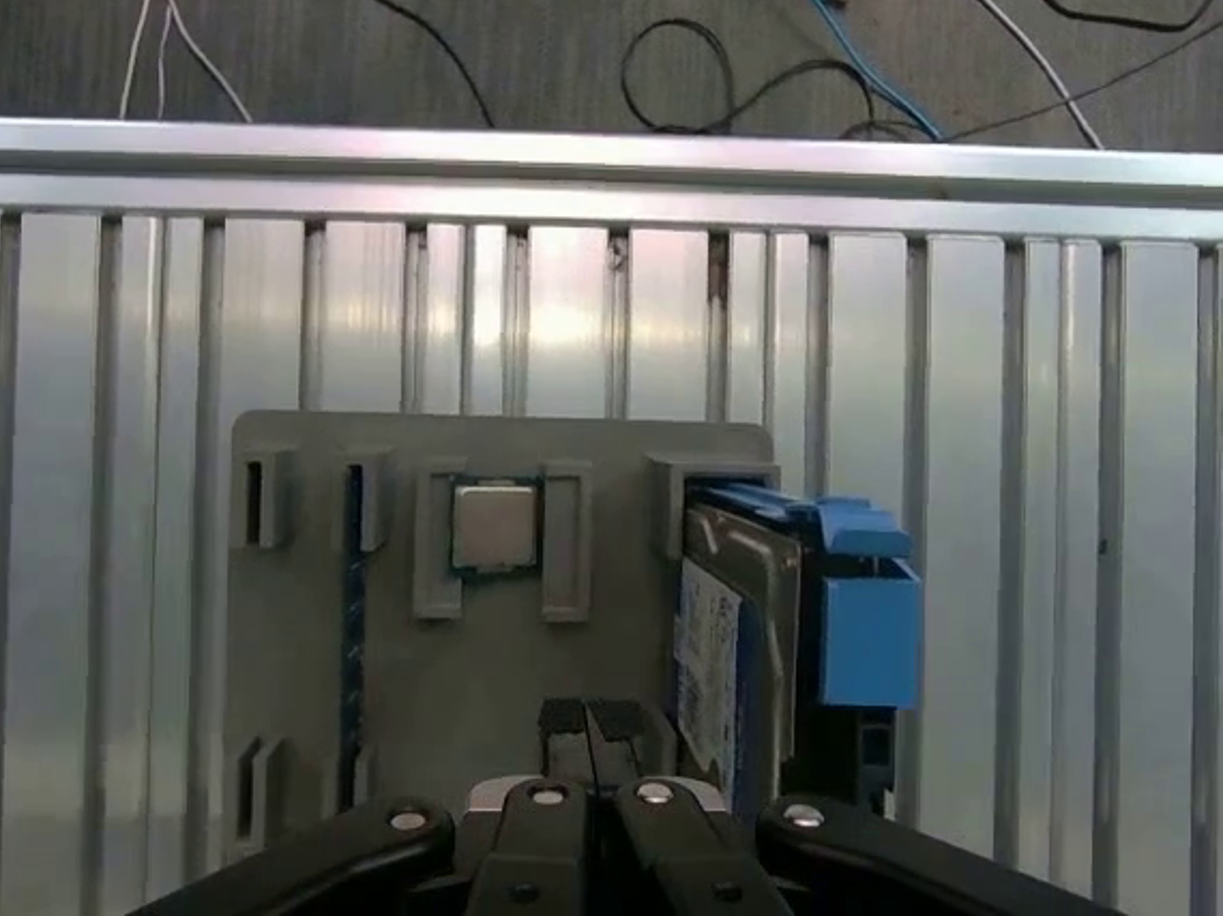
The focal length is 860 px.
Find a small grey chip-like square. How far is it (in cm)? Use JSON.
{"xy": [496, 513], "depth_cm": 31.7}
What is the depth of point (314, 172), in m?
0.344
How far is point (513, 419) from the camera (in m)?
0.329
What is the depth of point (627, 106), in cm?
119.7
